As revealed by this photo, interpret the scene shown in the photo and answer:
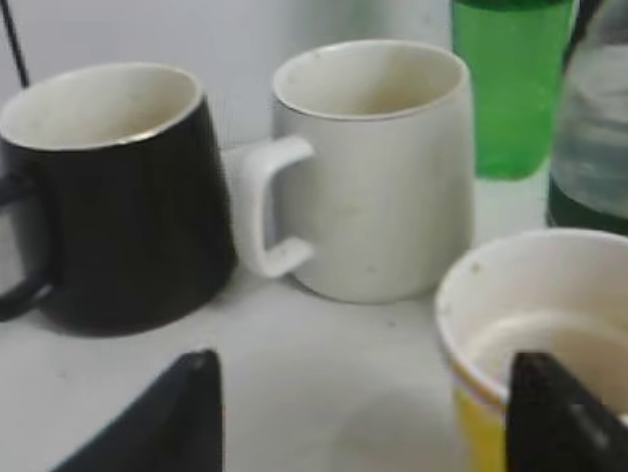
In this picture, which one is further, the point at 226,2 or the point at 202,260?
the point at 226,2

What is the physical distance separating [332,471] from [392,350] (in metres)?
0.060

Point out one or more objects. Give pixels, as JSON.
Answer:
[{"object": "yellow cup", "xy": [591, 379]}]

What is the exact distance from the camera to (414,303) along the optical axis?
0.327m

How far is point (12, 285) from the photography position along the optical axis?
0.323 m

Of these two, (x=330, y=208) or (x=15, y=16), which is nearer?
(x=330, y=208)

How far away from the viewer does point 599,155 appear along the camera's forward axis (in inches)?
9.38

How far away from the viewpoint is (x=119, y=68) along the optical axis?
1.168 ft

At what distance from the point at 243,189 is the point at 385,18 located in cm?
22.5

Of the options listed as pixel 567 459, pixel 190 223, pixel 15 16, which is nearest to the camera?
pixel 567 459

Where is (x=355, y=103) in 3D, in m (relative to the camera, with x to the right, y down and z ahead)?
(0.019, -0.061, 0.360)

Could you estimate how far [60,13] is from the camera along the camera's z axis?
1.279 ft

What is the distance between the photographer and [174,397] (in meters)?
0.102

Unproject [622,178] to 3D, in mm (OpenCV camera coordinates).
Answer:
(93, -18, 236)

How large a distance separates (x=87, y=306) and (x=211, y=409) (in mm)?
217

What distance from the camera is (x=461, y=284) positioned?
8.60 inches

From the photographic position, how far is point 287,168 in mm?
313

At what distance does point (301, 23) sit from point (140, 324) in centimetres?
21.4
